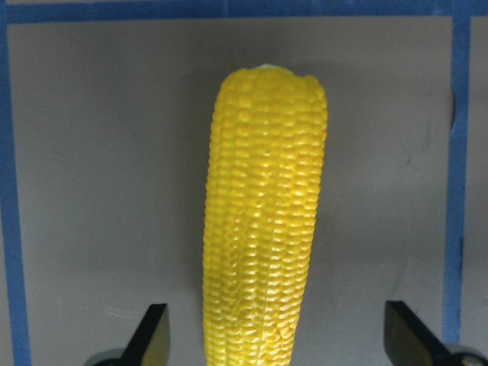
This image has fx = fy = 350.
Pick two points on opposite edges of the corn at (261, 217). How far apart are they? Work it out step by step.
Real span ≈ 4.9 cm
Edges: (205, 213), (314, 222)
Span in the image = √((314 − 205)² + (222 − 213)²) = 109 px
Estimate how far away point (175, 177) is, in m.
0.186
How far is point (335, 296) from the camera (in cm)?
19.3
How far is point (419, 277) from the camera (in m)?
0.192
